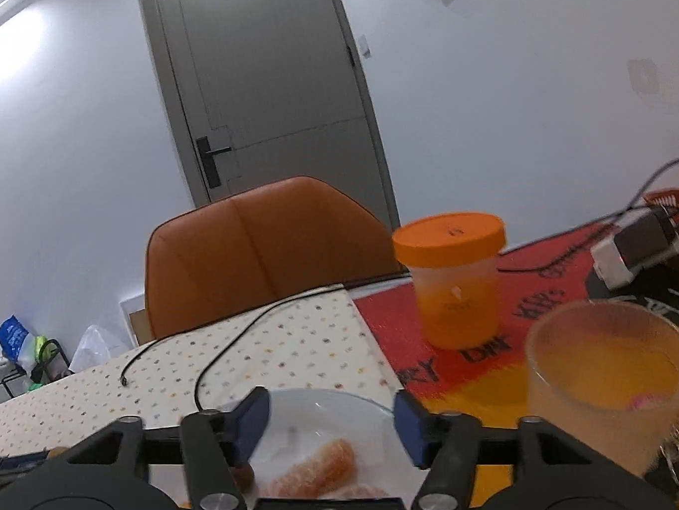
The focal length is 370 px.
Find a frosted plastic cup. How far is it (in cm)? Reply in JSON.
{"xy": [447, 252], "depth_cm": 27.7}
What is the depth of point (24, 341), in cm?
143.6
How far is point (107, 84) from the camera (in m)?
1.24
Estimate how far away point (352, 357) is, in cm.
35.2
